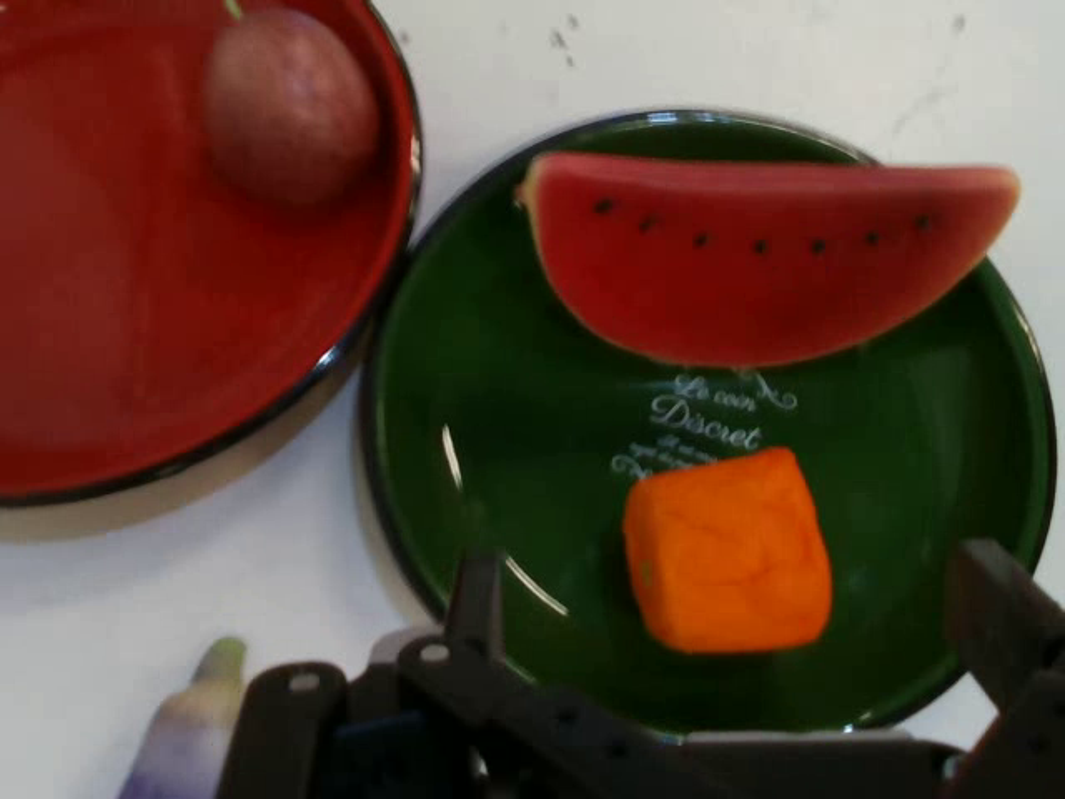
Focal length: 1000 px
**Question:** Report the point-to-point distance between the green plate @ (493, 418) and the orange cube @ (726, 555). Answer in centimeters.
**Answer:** 10.3 centimetres

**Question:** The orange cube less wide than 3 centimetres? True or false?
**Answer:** false

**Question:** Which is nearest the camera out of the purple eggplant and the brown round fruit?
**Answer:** the purple eggplant

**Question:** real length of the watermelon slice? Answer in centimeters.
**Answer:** 13.7 centimetres

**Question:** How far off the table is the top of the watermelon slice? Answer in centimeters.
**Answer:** 8.3 centimetres

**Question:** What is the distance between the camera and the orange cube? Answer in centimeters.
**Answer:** 28.1 centimetres

